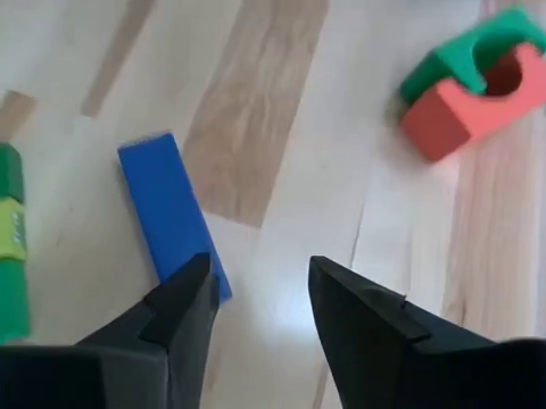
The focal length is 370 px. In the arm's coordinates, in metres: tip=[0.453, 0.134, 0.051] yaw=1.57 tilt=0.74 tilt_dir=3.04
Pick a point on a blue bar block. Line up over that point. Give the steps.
Blue bar block: at (172, 214)
Spot straight below the gripper: (243, 294)
Gap right in the image ≈ -0.030 m
Gap up in the image ≈ 0.029 m
Image right, in the arm's axes = (cos(yaw), sin(yaw)) = (cos(1.57), sin(1.57)) = (0.001, 1.000)
Image up, in the arm's axes = (-sin(yaw), cos(yaw)) = (-1.000, 0.001)
Move = gap right · image right + gap up · image up = -0.030 · (0.001, 1.000) + 0.029 · (-1.000, 0.001) = (-0.029, -0.030) m
New position = tip + move = (0.453, 0.134) + (-0.029, -0.030) = (0.424, 0.104) m
Length of the move = √((-0.029)² + (-0.030)²) = 0.042 m
Lined up before moving (within 0.02 m)? 0.042 ≥ 0.02, so no
